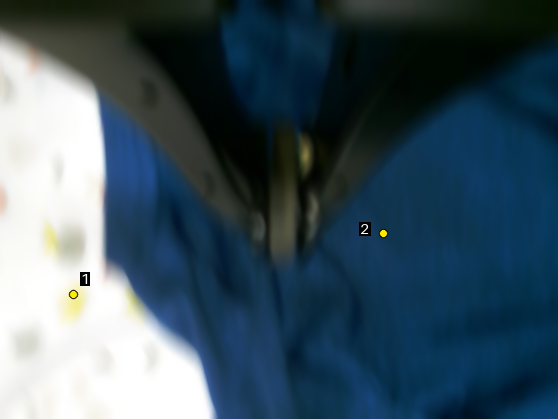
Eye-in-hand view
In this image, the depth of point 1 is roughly 5 inches.
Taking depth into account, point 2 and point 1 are 5 inches apart.
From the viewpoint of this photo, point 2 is 6 inches away.
